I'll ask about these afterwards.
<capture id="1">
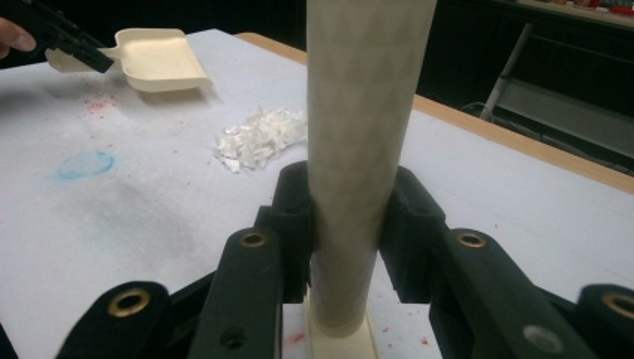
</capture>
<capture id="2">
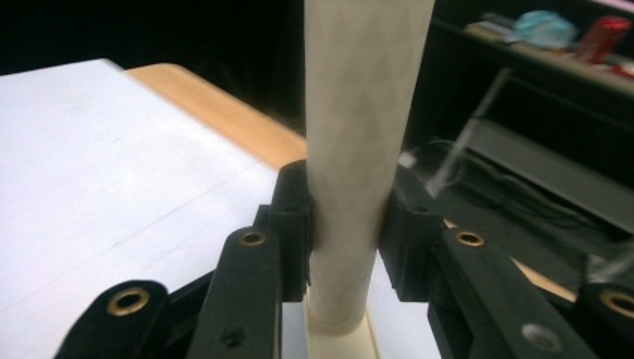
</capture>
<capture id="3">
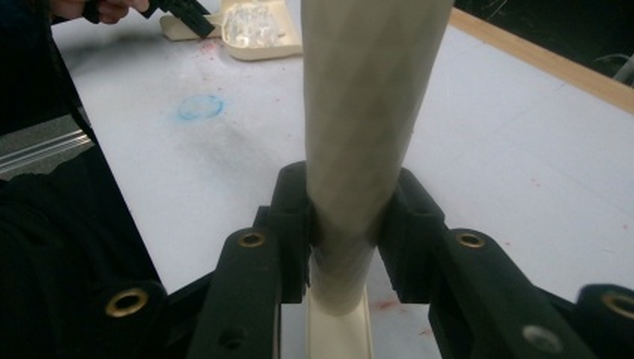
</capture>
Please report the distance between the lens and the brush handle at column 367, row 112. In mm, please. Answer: Estimated at 62 millimetres.
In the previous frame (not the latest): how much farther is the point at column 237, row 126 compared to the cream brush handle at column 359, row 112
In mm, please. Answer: 350 millimetres farther.
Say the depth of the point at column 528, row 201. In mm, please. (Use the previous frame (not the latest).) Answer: Estimated at 1641 millimetres.
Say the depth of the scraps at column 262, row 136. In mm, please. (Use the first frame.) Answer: 397 millimetres.
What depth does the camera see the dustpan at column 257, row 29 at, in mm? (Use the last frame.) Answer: It's roughly 419 millimetres from the lens.
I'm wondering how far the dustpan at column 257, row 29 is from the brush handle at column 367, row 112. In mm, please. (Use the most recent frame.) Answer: Roughly 409 millimetres.
